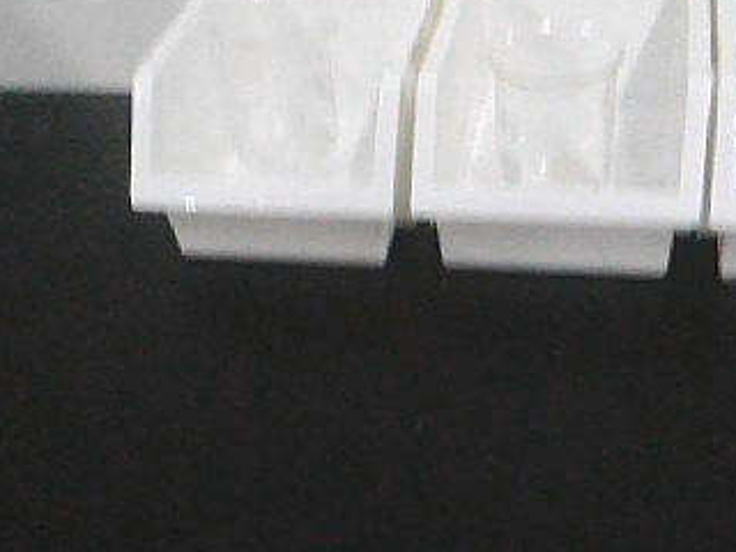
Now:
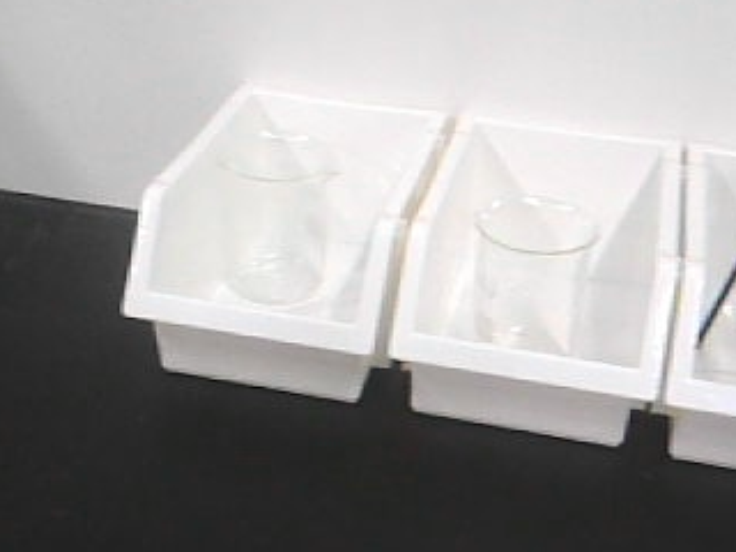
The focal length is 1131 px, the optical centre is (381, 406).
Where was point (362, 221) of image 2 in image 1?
[371, 73]
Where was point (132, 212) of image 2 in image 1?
[128, 97]
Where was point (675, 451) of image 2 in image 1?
[725, 274]
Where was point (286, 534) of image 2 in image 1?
[327, 413]
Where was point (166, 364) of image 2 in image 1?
[185, 252]
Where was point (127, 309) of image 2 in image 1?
[135, 201]
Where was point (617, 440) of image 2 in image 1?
[662, 271]
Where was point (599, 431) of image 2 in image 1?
[641, 263]
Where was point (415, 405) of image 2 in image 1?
[446, 261]
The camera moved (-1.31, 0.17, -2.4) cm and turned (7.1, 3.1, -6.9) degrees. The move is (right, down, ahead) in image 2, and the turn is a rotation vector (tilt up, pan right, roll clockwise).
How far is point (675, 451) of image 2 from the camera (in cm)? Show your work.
Match in image 1: (725, 274)
Lens distortion: small
With the camera's turn undone = (725, 274) rotated by (-7.1, -3.1, 6.9) degrees = (663, 453)
Shift in x = 663 − 675 = -12 px
Pixels from centre = 663 − 381 = 282 px
Depth = (focal length × move right − pixels from centre × move ahead) ÷ shift = (1131 × (-1.31) − 282 × (-2.4)) ÷ (-12) = (-1481.61 − (-676.8)) ÷ (-12) = -804.81 ÷ (-12) = 67.1 cm
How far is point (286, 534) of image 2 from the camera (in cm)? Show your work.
Match in image 1: (327, 413)
Lens distortion: small
With the camera's turn undone = (327, 413) rotated by (-7.1, -3.1, 6.9) degrees = (256, 544)
Shift in x = 256 − 286 = -30 px
Pixels from centre = 256 − 381 = -125 px
Depth = (focal length × move right − pixels from centre × move ahead) ÷ shift = (1131 × (-1.31) − (-125) × (-2.4)) ÷ (-30) = (-1481.61 − 300) ÷ (-30) = -1781.61 ÷ (-30) = 59.4 cm
